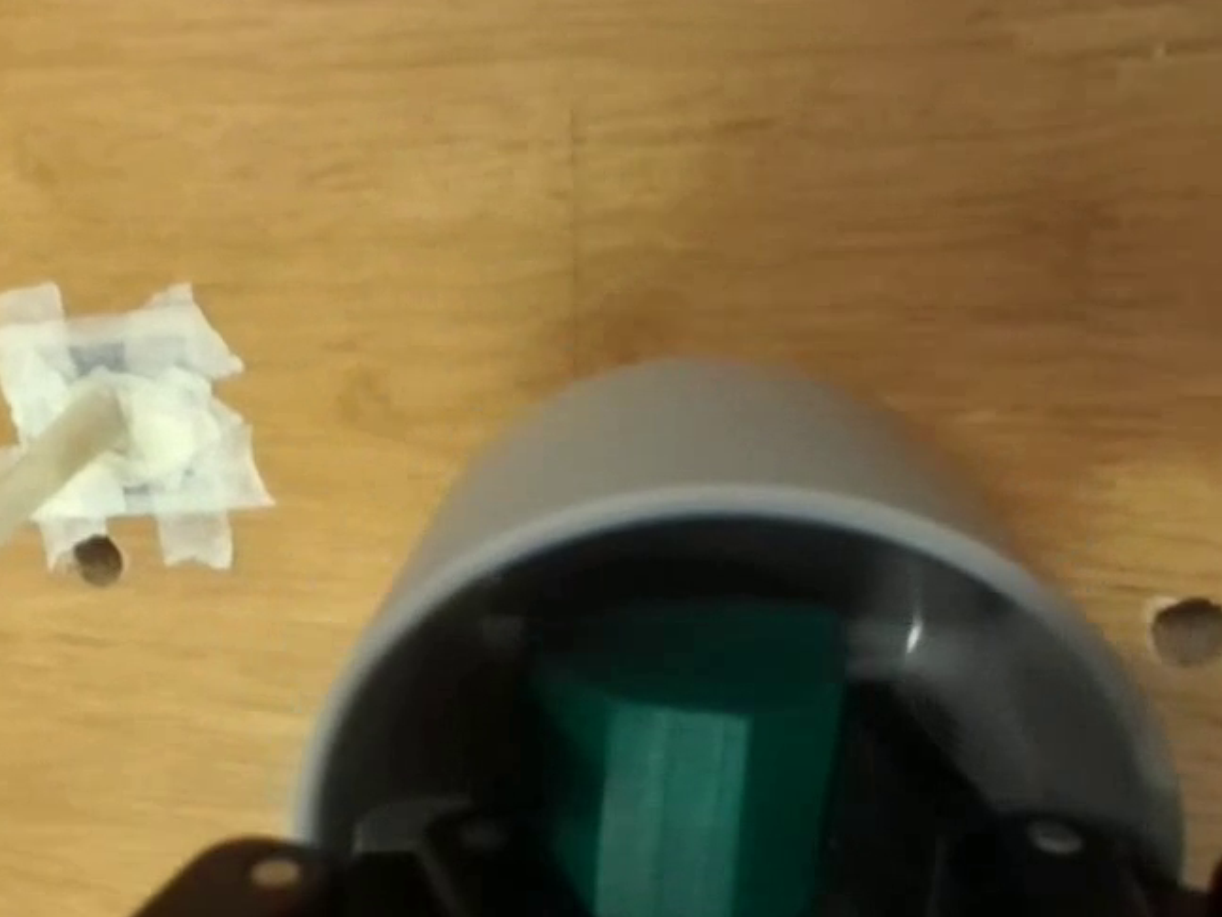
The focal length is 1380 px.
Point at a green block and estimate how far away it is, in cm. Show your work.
Location: (687, 689)
Endpoints: (547, 784), (830, 784)
Span in pixels = 830 − 547 = 283 px
Physical span ≈ 3.1 cm
Distance from the camera = focal length × physical span ÷ span in pixels = 1380 × 3.1 ÷ 283 = 15.1 cm
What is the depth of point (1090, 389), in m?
0.17
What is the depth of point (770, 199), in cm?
17.4
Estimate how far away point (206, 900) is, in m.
0.11
